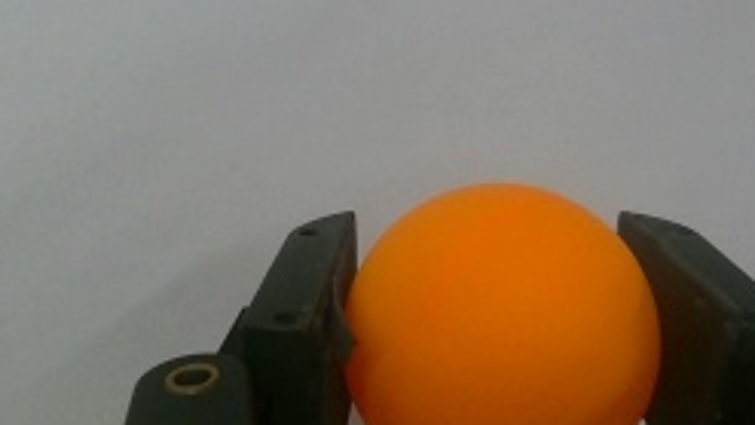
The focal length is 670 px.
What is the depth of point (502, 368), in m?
0.079
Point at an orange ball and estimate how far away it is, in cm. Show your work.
Position in the image: (502, 313)
Edges: (359, 342), (658, 342)
Apparent size = 658 - 359 = 299 px
Physical size ≈ 3.9 cm
Depth = focal length * physical size / apparent size = 670 * 3.9 / 299 = 8.7 cm
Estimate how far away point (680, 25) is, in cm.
16.0
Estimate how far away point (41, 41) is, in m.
0.145
